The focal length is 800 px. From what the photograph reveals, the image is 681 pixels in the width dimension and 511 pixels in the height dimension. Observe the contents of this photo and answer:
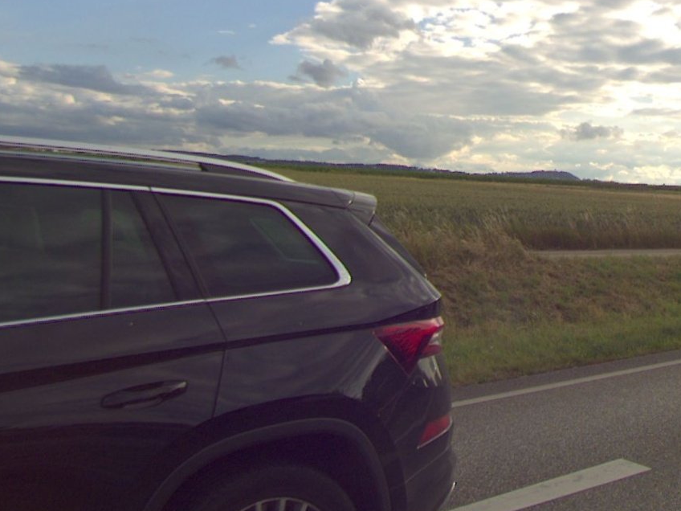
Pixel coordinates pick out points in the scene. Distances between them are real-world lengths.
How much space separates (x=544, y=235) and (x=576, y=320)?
7364mm

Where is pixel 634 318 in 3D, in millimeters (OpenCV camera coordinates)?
(4305, 917, 11211)

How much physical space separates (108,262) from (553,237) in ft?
56.8

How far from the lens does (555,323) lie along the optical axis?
1116 cm

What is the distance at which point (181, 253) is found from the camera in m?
2.50

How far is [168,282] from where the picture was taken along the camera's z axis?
99.1 inches

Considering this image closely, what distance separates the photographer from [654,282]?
13881 mm

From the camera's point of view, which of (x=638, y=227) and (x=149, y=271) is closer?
(x=149, y=271)

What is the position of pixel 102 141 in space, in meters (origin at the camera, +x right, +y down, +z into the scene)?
(-0.70, -0.33, 2.58)

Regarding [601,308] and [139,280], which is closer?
[139,280]

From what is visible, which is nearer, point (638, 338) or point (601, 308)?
point (638, 338)

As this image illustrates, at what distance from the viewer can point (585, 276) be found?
43.9 ft

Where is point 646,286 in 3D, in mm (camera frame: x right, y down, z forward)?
(5408, 552, 13523)

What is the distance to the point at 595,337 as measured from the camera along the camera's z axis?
8400mm

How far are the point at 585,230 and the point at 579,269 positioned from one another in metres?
6.22

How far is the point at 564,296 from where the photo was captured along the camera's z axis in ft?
40.9

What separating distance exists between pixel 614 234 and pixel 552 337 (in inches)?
462

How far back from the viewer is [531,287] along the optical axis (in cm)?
1256

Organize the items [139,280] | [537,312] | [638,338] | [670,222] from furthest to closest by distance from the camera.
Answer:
1. [670,222]
2. [537,312]
3. [638,338]
4. [139,280]

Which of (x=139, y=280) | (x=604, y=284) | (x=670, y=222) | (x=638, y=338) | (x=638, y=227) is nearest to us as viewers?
(x=139, y=280)

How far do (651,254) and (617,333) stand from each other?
959 centimetres

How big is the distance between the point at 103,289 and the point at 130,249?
18cm

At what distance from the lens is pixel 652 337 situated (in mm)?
8770
